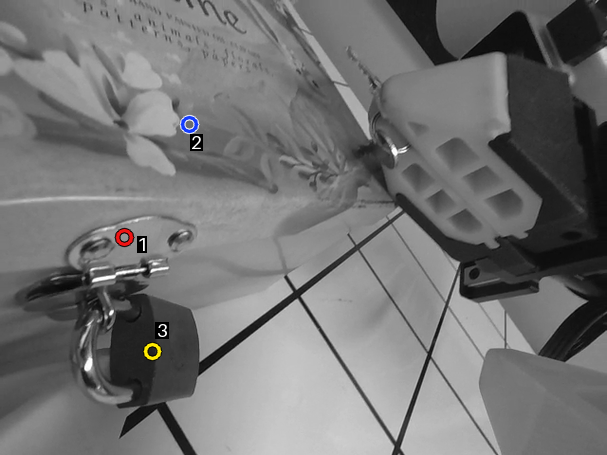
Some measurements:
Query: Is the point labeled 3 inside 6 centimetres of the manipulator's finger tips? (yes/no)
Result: yes
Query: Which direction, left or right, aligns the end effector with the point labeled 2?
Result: Looks like left.
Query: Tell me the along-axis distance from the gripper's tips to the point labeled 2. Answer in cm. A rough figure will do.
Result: The point labeled 2: 1 centimetre.
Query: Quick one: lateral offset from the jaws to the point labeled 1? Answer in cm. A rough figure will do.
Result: Looks like 3 centimetres to the left.
